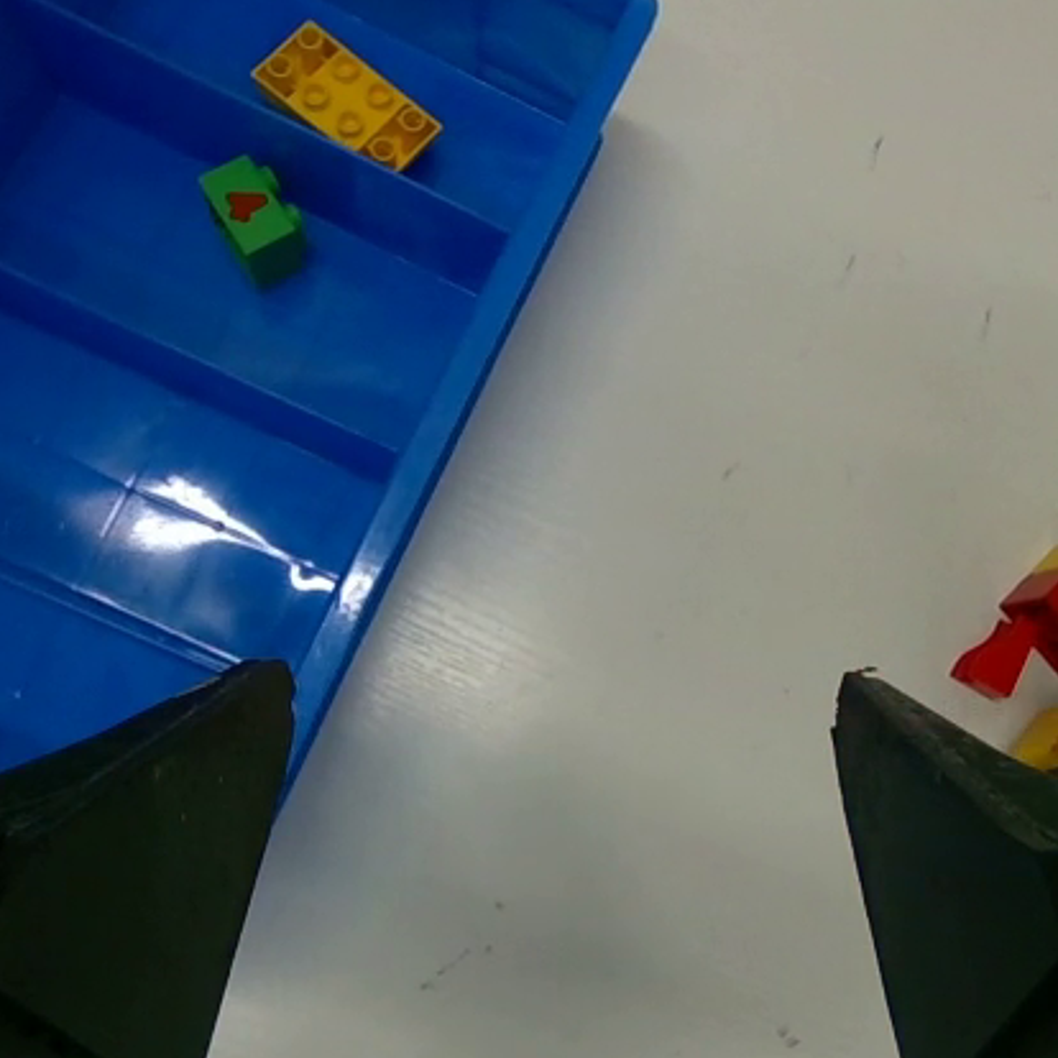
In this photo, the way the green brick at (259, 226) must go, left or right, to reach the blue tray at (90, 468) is left.
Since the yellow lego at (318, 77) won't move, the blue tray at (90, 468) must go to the right in the image to meet it.
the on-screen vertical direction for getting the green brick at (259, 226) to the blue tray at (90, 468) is down
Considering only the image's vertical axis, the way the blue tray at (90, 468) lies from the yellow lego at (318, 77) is down.
